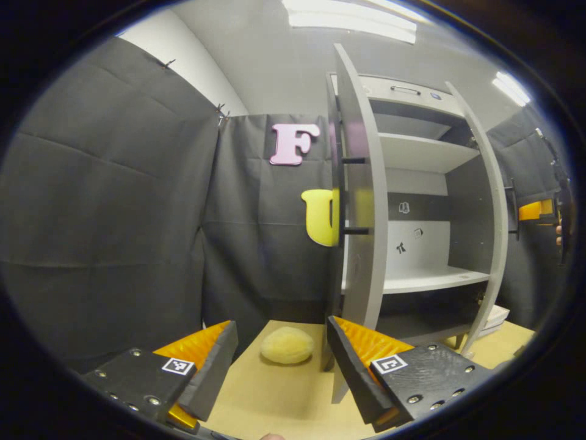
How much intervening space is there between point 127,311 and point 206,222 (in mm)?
630

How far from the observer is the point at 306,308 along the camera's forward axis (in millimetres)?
877

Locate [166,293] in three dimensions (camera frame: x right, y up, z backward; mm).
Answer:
(-521, -349, -636)

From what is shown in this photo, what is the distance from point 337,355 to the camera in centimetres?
9.9

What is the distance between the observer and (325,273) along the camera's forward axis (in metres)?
0.882

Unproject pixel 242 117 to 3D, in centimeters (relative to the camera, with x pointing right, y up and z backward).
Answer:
(-32.5, 78.5, -110.9)

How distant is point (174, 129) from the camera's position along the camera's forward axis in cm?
72.2

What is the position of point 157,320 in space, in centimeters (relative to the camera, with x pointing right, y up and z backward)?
(-54.1, -46.4, -54.9)

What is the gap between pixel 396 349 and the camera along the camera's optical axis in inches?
3.13

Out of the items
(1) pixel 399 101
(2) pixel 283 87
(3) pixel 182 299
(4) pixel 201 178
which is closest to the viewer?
(1) pixel 399 101

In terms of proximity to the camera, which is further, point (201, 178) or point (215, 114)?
point (215, 114)

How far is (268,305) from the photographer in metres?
0.892

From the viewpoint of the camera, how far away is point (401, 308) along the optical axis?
0.614m

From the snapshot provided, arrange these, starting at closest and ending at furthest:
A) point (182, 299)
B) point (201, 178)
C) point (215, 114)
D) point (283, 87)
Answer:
point (182, 299) < point (201, 178) < point (215, 114) < point (283, 87)

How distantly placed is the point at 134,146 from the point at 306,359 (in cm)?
107.4

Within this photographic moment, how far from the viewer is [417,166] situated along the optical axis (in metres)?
0.647

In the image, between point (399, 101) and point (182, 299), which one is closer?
point (399, 101)

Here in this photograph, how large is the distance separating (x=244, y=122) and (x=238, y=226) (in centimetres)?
77.4

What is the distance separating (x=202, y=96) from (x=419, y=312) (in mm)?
1703

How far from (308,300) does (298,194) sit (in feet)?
1.974

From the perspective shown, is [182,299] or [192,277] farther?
[192,277]

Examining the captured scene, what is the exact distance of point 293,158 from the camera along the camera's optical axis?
103.6 cm

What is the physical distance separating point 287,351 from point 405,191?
79.2 cm
